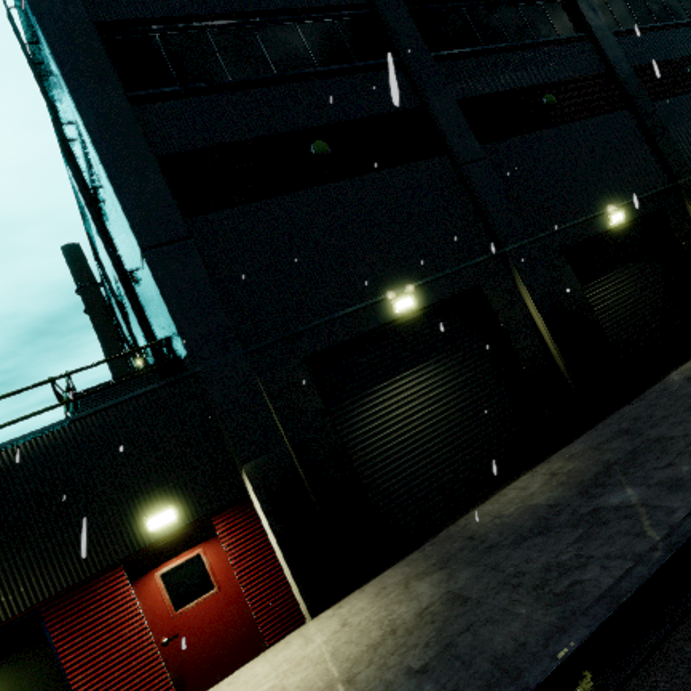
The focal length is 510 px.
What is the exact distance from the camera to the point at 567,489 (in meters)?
8.96

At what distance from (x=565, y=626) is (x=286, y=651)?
489 cm

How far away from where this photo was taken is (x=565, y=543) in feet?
22.9

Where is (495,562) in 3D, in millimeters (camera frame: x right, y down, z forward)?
(2283, 3262, 7548)

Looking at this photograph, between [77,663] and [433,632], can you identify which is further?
[77,663]

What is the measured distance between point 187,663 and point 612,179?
53.4 feet

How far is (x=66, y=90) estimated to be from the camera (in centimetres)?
1063

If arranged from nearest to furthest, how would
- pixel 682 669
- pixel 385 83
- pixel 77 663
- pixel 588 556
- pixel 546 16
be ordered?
pixel 682 669
pixel 588 556
pixel 77 663
pixel 385 83
pixel 546 16

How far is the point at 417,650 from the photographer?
6285mm

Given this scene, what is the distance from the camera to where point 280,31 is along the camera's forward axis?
503 inches

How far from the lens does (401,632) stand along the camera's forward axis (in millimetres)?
6939

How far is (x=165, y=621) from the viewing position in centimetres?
875

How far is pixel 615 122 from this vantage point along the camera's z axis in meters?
15.9

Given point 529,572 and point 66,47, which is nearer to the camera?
point 529,572

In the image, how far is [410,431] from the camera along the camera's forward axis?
11.2 metres

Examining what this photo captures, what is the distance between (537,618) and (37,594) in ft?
24.2

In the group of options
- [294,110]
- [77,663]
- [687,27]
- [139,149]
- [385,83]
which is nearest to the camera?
[77,663]

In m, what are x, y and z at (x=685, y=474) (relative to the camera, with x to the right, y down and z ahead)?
(5.00, 1.89, 7.12)

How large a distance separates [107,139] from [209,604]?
885 centimetres

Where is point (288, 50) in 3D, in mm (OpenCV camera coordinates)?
(-1361, -7298, 12698)

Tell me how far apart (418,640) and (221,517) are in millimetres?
4267

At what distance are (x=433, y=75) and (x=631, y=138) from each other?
24.2ft

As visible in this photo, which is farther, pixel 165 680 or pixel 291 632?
pixel 291 632
